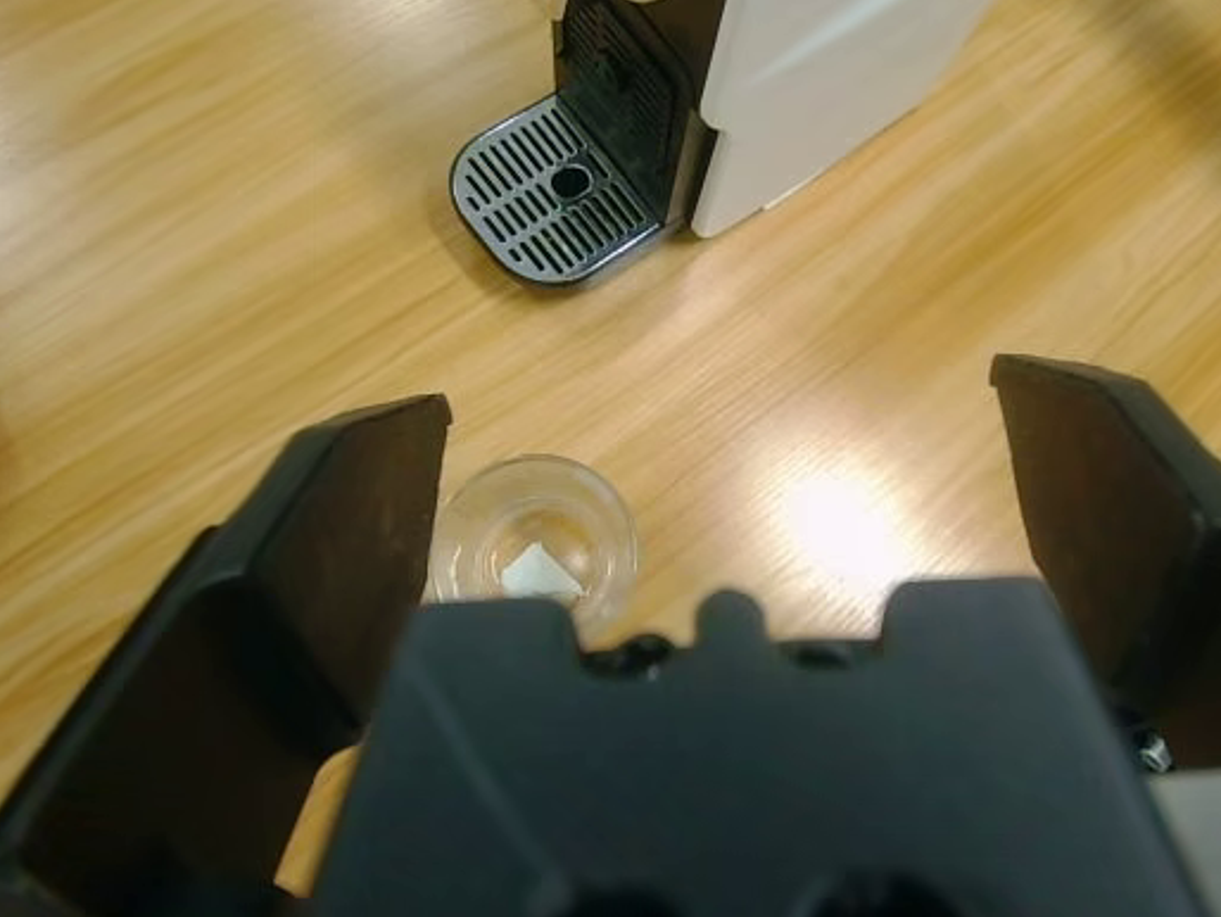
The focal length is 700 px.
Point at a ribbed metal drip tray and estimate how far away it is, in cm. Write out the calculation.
Location: (538, 191)
Edges: (489, 131), (600, 267)
Apparent span = √((600 - 489)² + (267 - 131)²) = 176 px
Physical span ≈ 8.2 cm
Distance = focal length · physical span / apparent span = 700 · 8.2 / 176 = 32.6 cm
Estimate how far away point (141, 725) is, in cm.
6.5
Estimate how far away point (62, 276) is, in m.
0.30
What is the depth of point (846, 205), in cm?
39.1
